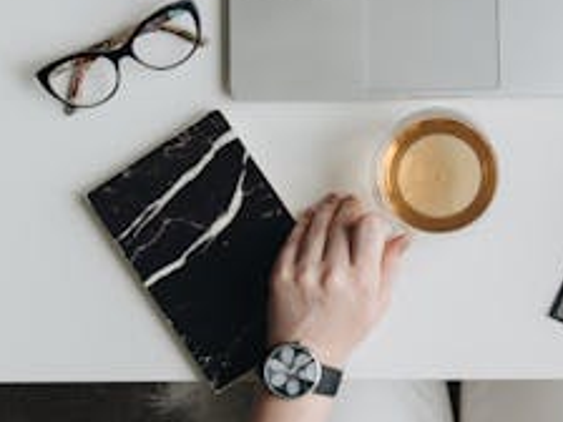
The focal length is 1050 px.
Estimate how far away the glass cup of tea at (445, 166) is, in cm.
83.3
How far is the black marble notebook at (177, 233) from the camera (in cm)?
84.2
